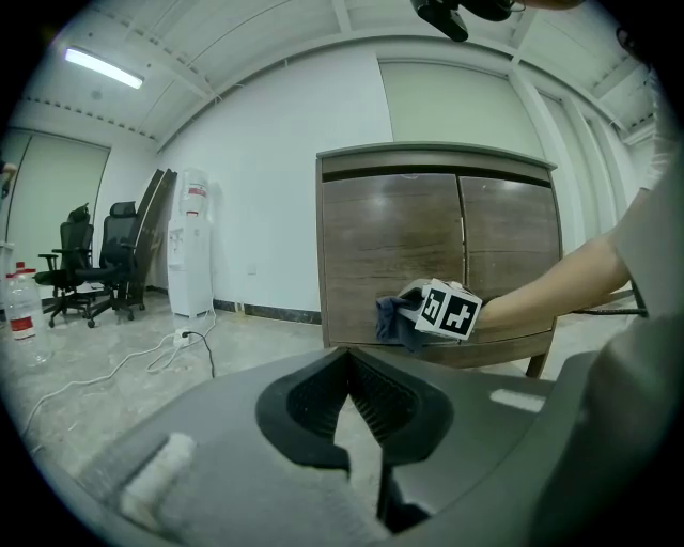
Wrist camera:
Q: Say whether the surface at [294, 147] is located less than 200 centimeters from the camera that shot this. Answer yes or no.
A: Yes.
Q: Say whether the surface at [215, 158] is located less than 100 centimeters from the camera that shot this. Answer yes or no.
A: No.
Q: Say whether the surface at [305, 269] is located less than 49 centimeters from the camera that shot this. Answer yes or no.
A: No.
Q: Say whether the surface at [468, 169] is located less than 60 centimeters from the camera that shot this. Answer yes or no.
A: Yes.
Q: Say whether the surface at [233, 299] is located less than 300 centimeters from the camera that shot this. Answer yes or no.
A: Yes.
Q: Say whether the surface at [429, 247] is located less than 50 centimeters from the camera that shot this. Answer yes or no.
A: Yes.
